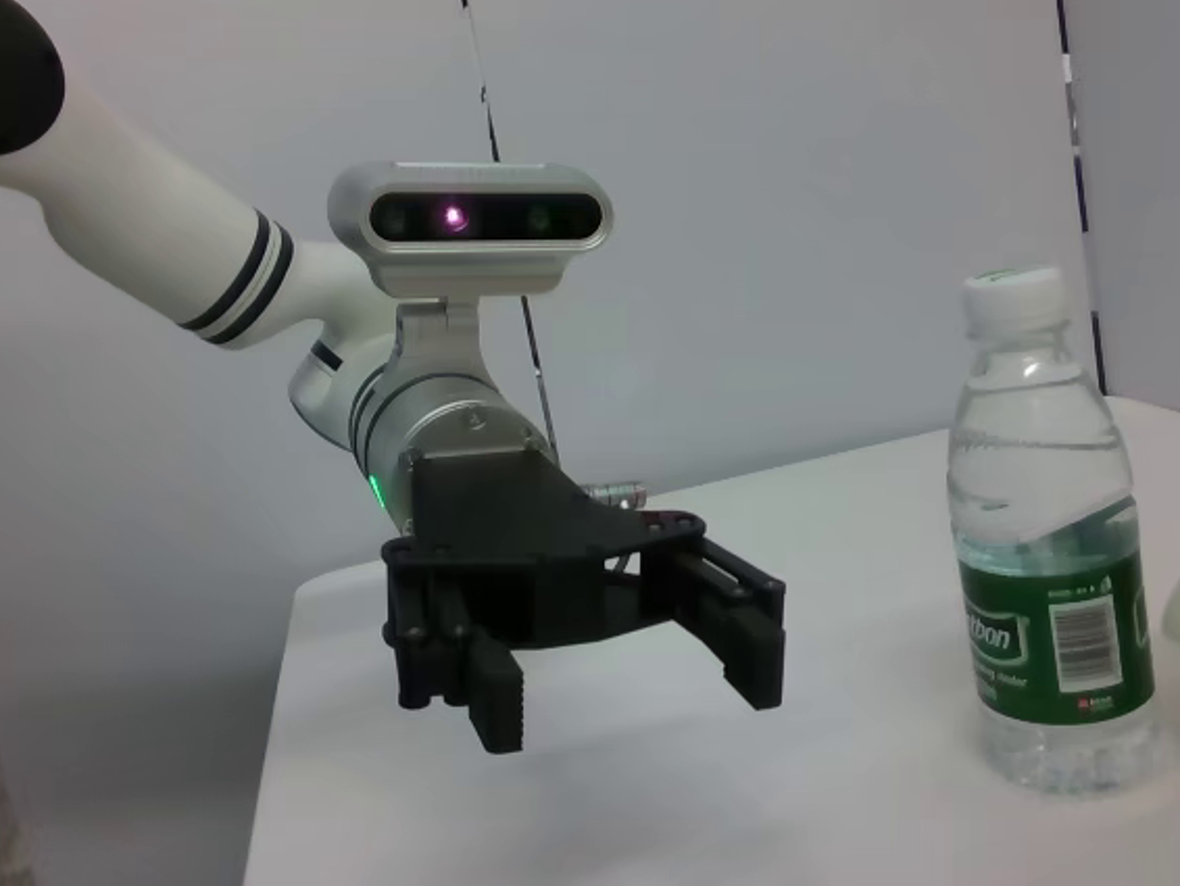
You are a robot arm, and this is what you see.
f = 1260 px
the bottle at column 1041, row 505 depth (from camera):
0.413 m
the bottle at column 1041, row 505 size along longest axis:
0.179 m
